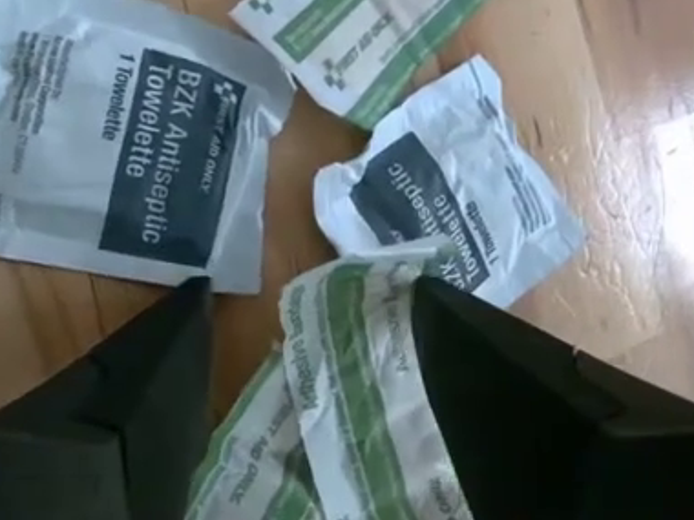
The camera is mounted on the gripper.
how far do I still have to push forward to be even with the white packet seen at (134,103)
Estimated 0.5 cm.
Which way should I jog the tool to line it up with the white packet seen at (134,103), left or right?
Left, as far as I can tell.
Move the jaws to point at the green-striped strip seen at (459,8): how far each way?
Slide 3.2 cm to the right and 4.9 cm up.
Are my fingertips within 3 cm of the green-and-white strip packet seen at (366,4)? Yes or no?
no
Guess how far the green-striped strip seen at (459,8) is from the lens.
Somewhere near 12.8 cm.
What's the end-effector-frame vertical offset between the gripper's line and the white packet seen at (134,103)?
Go 3.5 cm up.
